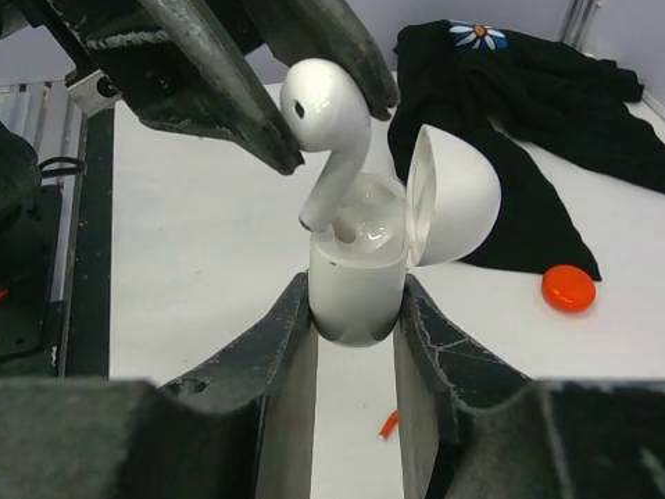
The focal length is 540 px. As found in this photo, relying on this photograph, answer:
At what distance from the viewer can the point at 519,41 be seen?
70.6cm

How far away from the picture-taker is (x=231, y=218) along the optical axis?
0.560 metres

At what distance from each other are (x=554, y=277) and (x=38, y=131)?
0.594m

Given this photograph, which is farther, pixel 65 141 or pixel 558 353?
pixel 65 141

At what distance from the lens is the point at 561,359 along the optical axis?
461mm

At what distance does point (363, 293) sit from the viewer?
0.109m

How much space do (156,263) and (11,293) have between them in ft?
0.392

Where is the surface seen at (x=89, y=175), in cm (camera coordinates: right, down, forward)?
(-26.5, -8.1, 60.3)

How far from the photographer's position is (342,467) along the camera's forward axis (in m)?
0.402

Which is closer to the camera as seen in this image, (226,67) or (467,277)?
(226,67)

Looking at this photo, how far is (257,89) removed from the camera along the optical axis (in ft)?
0.290

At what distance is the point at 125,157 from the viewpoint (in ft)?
2.028

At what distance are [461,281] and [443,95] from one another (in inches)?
9.38

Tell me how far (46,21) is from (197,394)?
0.395 feet

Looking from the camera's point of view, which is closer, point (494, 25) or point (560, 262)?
point (560, 262)

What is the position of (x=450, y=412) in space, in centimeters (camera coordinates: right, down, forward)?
(1.4, 1.9, 6.3)

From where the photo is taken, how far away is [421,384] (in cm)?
8.7

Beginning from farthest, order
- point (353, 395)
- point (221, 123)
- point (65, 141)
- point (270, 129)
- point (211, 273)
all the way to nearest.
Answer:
point (65, 141) → point (211, 273) → point (353, 395) → point (221, 123) → point (270, 129)

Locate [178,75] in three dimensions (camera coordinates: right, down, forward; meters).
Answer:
(-0.037, -0.042, 0.132)

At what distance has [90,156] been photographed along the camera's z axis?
62.3cm

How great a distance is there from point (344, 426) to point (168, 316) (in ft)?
0.596

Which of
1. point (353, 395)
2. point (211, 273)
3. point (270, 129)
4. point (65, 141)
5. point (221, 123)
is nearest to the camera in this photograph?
point (270, 129)

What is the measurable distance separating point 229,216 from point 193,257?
0.202 feet
